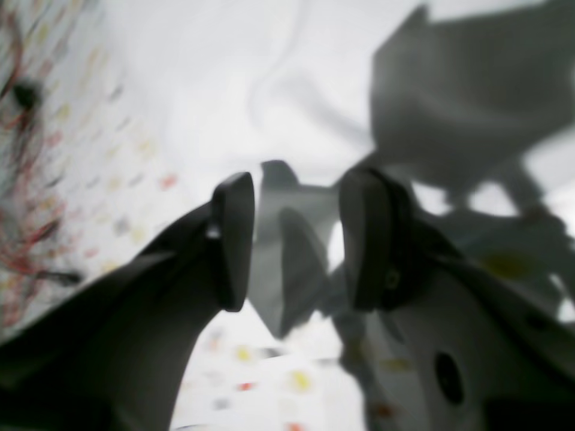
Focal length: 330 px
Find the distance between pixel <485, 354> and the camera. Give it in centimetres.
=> 5.8 centimeters
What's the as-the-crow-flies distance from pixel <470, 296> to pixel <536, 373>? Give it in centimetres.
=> 1.8 centimeters
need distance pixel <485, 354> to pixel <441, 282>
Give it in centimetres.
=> 1.7 centimeters
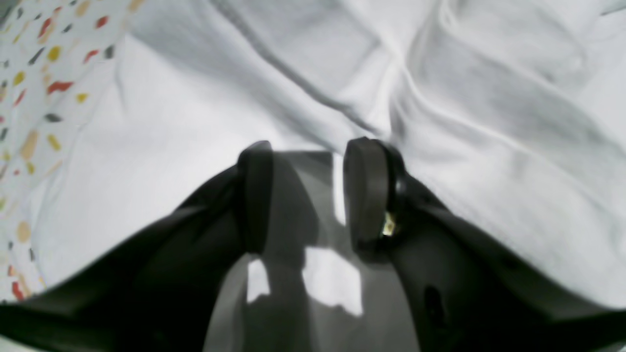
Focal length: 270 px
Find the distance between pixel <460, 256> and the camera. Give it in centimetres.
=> 6.2 centimeters
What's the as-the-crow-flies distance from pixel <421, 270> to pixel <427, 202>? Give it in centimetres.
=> 2.0 centimeters
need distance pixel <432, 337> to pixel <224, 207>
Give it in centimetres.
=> 7.0 centimeters
